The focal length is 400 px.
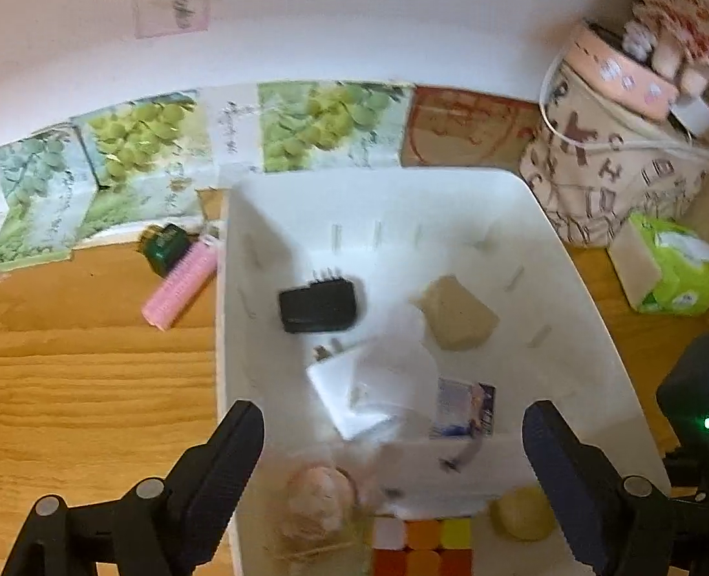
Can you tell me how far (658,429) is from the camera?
274mm

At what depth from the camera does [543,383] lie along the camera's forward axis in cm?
28.9

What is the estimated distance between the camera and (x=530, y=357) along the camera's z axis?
0.305 m

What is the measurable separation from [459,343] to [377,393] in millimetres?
99

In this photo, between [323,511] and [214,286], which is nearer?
[323,511]

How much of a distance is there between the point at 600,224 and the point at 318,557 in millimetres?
412

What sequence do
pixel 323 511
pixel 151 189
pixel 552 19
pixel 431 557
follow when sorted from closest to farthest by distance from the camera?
1. pixel 431 557
2. pixel 323 511
3. pixel 552 19
4. pixel 151 189

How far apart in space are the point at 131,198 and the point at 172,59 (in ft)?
0.526

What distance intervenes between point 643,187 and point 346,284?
325mm

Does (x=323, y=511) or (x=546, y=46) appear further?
(x=546, y=46)

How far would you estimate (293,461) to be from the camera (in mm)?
238

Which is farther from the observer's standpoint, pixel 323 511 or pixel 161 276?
pixel 161 276

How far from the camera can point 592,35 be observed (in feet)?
0.927

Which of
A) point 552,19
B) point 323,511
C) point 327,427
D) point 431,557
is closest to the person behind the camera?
point 431,557

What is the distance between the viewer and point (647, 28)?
0.251 metres

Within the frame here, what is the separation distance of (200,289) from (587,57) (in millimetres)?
423

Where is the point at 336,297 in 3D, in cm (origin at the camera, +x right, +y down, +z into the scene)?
(-1.4, 0.7, 30.3)

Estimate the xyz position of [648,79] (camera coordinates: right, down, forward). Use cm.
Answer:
(27.0, -20.2, 25.9)

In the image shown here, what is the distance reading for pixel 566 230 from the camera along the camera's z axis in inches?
15.53

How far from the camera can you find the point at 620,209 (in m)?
0.353

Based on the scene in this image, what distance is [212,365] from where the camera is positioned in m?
0.289

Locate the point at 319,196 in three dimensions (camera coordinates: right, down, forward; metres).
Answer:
(-0.028, -0.072, 0.309)

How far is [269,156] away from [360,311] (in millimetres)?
220
